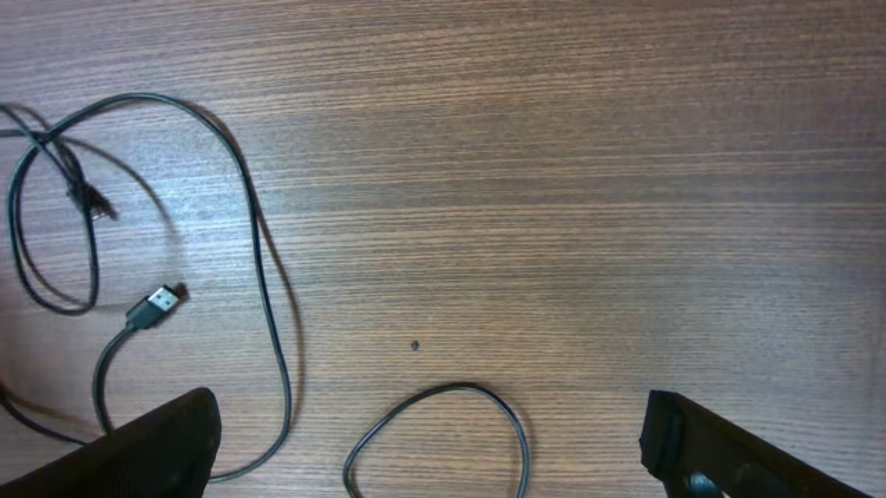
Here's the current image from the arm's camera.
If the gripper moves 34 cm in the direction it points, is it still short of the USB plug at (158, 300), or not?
No
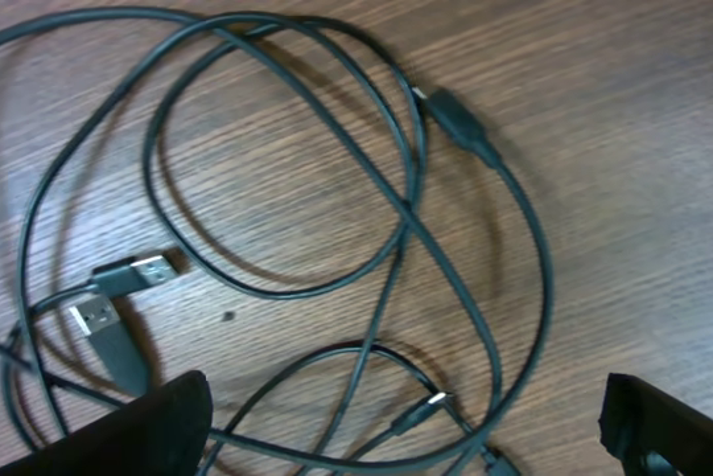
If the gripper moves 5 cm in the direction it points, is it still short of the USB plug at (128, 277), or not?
Yes
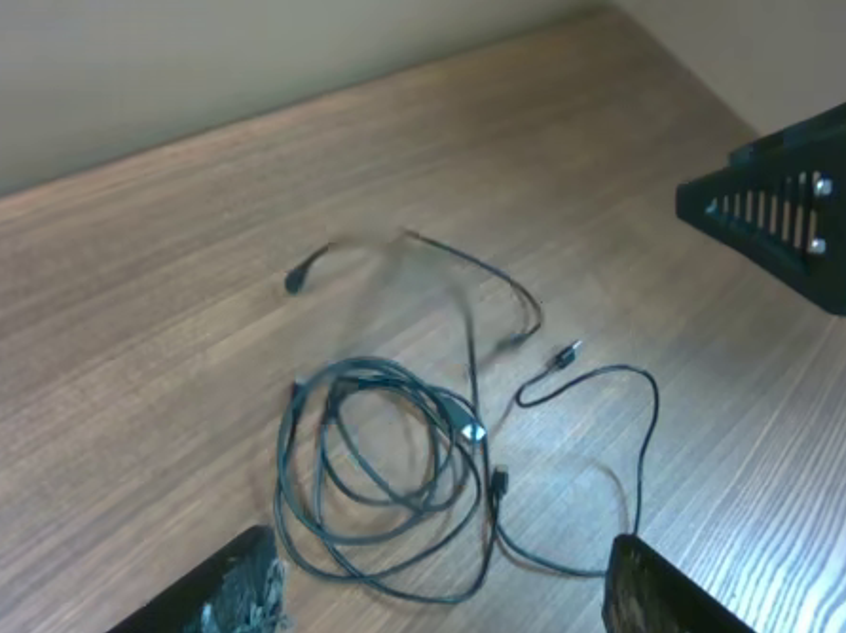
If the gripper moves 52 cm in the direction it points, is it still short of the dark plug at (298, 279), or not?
No
